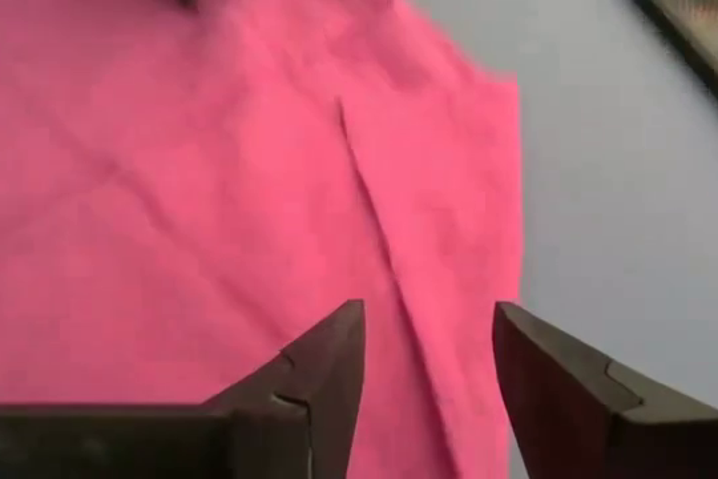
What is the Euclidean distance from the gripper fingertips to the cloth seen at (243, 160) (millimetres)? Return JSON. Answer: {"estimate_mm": 132}
